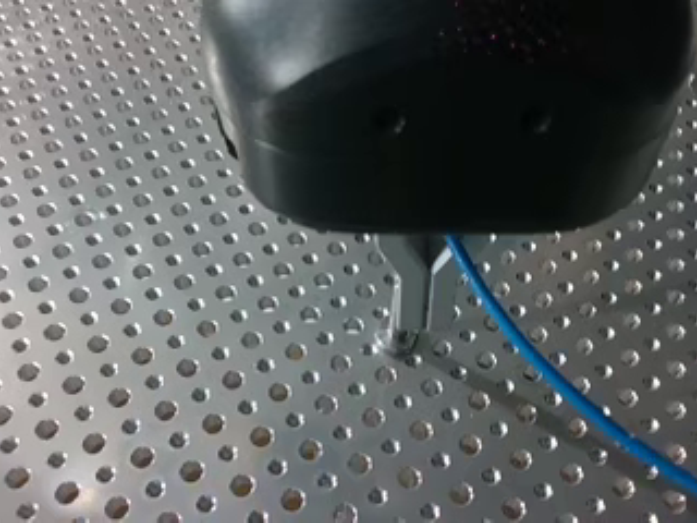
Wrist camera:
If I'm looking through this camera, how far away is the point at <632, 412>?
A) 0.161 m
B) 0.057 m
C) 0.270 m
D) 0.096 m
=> C) 0.270 m
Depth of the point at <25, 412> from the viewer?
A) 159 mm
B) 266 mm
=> B) 266 mm
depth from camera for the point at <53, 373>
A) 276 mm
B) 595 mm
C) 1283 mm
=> A) 276 mm
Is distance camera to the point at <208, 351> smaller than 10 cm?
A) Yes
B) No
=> B) No
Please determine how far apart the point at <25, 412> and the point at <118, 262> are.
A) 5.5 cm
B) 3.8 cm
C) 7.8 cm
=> C) 7.8 cm
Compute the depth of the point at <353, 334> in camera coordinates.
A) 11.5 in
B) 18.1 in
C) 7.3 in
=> A) 11.5 in
